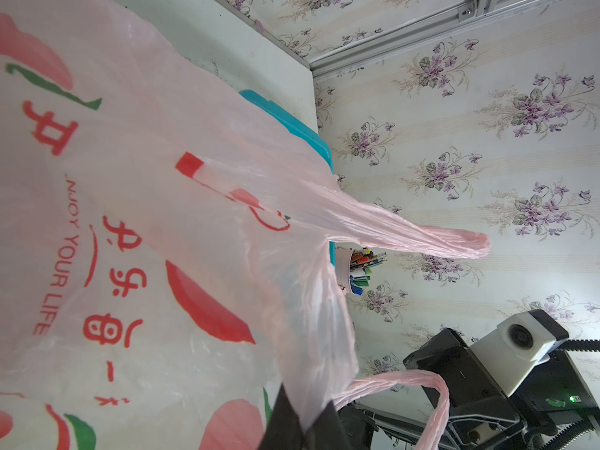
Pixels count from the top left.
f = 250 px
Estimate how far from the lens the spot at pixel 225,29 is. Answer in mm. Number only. 402
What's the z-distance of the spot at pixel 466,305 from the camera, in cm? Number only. 67.1
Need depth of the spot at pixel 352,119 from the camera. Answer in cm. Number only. 71.3
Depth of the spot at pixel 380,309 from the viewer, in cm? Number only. 79.0
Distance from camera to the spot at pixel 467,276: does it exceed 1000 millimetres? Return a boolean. False
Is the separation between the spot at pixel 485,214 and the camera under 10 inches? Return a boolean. False
